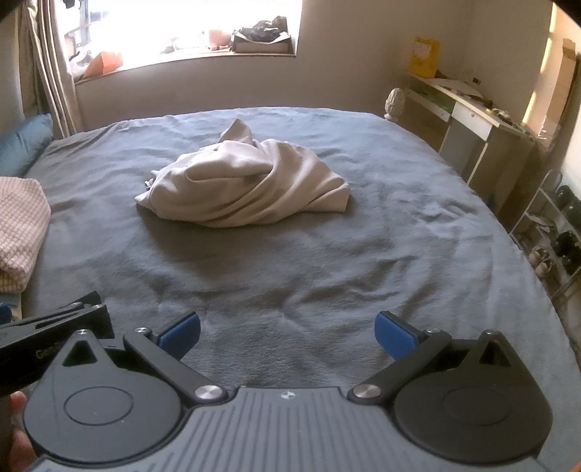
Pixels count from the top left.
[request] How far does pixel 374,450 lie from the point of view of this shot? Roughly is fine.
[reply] Approx. 40 millimetres.
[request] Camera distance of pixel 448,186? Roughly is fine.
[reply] Approx. 687 millimetres.
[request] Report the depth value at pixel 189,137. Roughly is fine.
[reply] Approx. 736 millimetres.
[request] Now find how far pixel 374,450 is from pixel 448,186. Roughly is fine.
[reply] Approx. 820 millimetres.
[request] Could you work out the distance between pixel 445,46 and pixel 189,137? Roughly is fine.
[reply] Approx. 1721 millimetres.
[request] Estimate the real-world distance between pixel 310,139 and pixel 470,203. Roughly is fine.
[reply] Approx. 512 millimetres.
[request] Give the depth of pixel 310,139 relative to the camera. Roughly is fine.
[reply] Approx. 760 millimetres.
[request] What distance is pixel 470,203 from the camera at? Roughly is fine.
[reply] Approx. 644 millimetres.
